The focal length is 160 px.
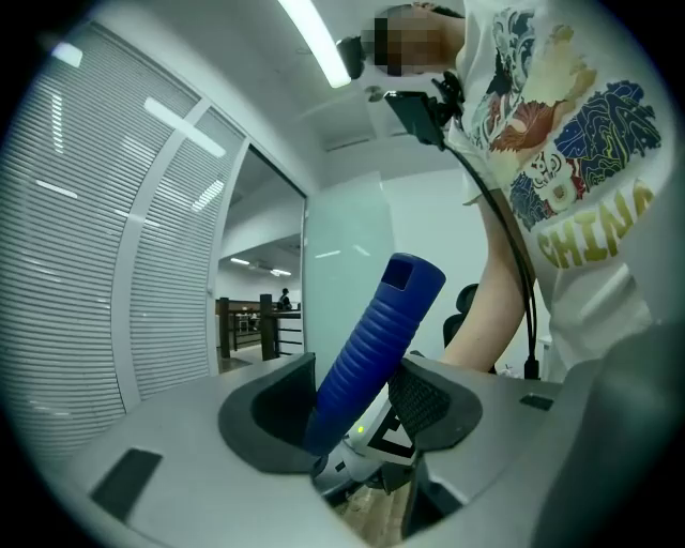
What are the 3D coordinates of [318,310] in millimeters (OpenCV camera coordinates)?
(-286, 383, 1633)

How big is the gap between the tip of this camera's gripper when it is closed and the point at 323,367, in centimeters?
171.9

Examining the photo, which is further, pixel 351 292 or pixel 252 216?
pixel 252 216

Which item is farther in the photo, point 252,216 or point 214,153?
point 252,216

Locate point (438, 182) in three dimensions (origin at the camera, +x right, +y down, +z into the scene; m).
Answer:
(1.057, -1.052, 1.553)

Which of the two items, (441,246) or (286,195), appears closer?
(441,246)

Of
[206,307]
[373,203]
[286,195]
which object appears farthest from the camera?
[286,195]

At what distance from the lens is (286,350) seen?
99.82 inches

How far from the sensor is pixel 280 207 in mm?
2847

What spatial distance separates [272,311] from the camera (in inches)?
98.31

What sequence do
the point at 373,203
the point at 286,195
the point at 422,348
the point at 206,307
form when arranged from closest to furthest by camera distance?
the point at 206,307
the point at 422,348
the point at 373,203
the point at 286,195

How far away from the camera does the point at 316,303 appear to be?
1650 mm

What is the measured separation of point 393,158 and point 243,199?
11.149 ft

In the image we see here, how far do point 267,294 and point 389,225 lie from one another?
7.436ft

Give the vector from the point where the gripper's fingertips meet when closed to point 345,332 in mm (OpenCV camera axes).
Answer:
(-16, 522, 1424)

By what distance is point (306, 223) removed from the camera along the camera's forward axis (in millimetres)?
1809

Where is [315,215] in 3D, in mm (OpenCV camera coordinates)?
(-357, -679, 1789)

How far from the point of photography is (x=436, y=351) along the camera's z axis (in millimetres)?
1365

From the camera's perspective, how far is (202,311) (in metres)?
0.716

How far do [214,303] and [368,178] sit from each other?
1.861 m

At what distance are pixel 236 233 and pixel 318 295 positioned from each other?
2972 millimetres

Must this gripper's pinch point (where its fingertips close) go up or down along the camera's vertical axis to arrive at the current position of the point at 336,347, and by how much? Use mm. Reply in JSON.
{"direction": "down", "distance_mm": 685}

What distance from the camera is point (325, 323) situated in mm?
1594

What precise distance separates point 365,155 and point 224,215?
7.318ft

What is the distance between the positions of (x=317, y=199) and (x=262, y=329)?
7.233ft

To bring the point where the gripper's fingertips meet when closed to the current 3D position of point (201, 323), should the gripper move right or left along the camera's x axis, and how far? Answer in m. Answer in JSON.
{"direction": "left", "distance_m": 0.810}

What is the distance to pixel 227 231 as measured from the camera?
131.55 inches
